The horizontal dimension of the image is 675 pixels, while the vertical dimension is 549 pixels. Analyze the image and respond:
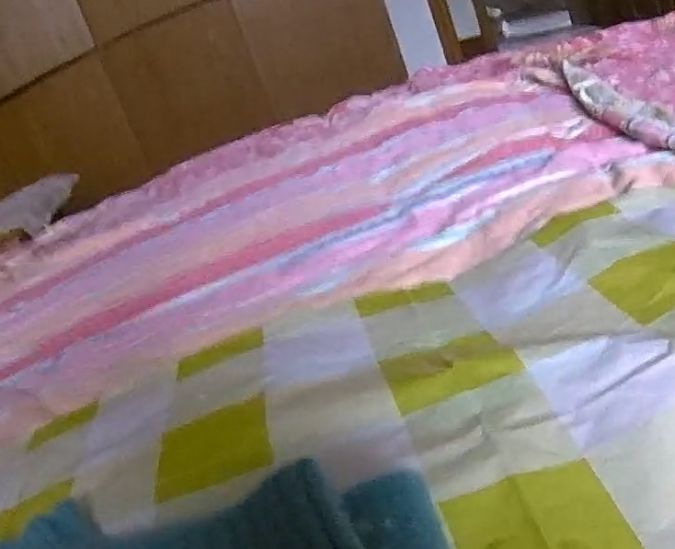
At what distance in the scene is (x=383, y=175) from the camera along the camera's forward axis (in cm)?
61.3

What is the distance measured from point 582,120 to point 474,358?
0.369 m

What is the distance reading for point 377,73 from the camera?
6.773 ft

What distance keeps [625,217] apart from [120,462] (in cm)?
29.9

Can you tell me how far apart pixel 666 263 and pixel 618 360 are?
79 mm

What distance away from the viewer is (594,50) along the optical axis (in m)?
0.883

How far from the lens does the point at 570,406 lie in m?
0.241

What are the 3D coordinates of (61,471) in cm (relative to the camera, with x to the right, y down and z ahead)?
(-14.8, 9.7, 33.2)

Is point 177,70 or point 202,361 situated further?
point 177,70

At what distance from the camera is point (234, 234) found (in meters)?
0.602

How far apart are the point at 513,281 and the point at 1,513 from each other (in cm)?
29.8

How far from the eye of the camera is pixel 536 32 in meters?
3.998

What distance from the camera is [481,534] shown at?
0.654 ft

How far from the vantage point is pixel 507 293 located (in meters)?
0.341

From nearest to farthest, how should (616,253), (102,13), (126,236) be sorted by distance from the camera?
(616,253) → (126,236) → (102,13)

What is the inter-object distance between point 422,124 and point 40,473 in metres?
0.520

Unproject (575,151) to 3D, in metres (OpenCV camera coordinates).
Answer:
(0.179, -0.101, 0.505)

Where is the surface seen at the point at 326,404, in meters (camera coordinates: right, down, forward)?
(-0.005, 0.056, 0.294)

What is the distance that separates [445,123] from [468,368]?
17.93 inches

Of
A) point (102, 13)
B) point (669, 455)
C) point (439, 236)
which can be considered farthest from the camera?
point (102, 13)

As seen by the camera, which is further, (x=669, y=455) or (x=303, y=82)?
(x=303, y=82)

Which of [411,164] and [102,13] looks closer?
[411,164]

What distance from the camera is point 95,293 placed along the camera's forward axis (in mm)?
623
